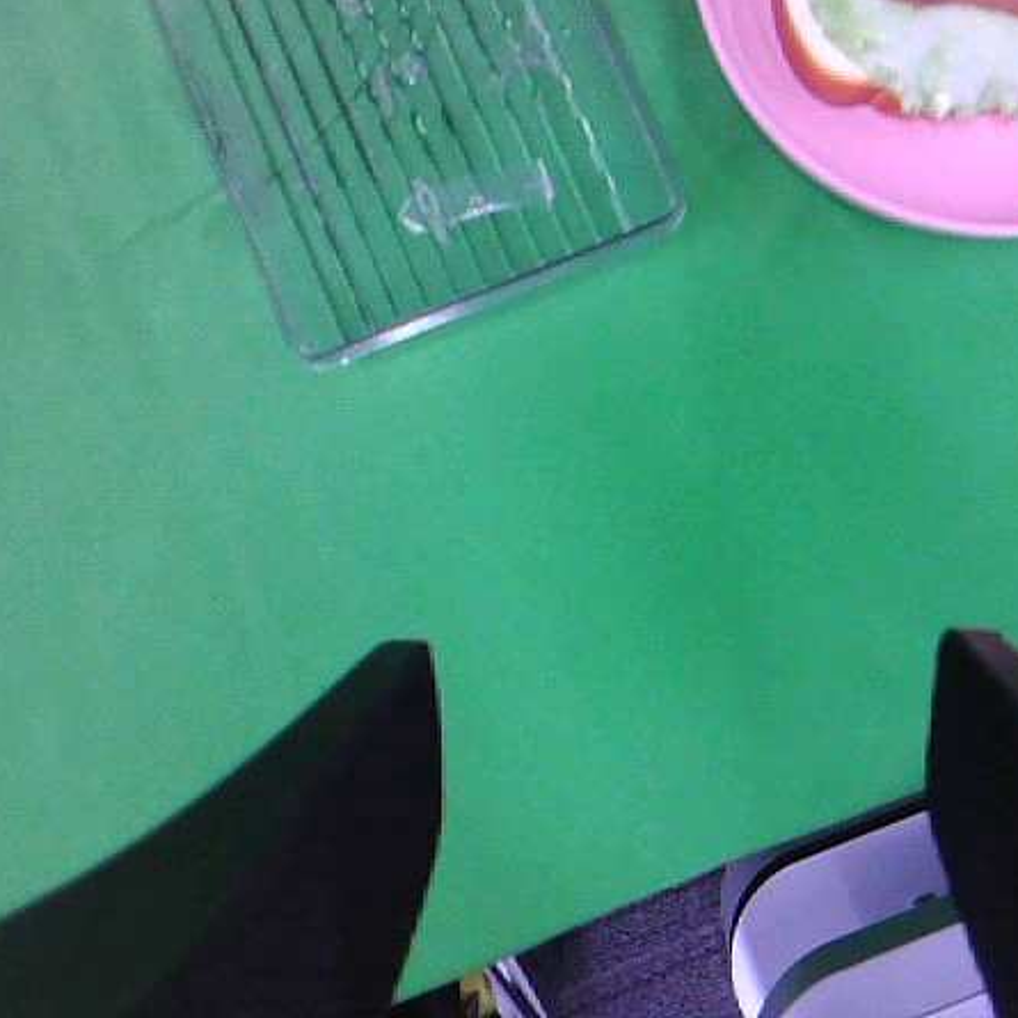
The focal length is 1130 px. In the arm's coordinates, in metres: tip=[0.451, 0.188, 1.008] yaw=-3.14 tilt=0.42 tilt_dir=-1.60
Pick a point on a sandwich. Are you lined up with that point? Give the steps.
Sandwich: pixel (904, 17)
Where the gripper would land: (649, 552)
Gap right in the picture: about 0.083 m
Gap up in the picture: about 0.186 m
Picture right, in the arm's axes = (cos(yaw), sin(yaw)) = (cos(-3.14), sin(-3.14)) = (-1.000, -0.002)
Picture up, in the arm's axes = (-sin(yaw), cos(yaw)) = (0.002, -1.000)
Move = gap right * picture right + gap up * picture up = 0.083 * (-1.000, -0.002) + 0.186 * (0.002, -1.000) = (-0.083, -0.186) m
New position = tip + move = (0.451, 0.188) + (-0.083, -0.186) = (0.368, 0.002) m
Distance to move = sqrt((-0.083)^2 + (-0.186)^2) = 0.204 m
Lined up (within 0.02 m)? 0.204 >= 0.02, so no
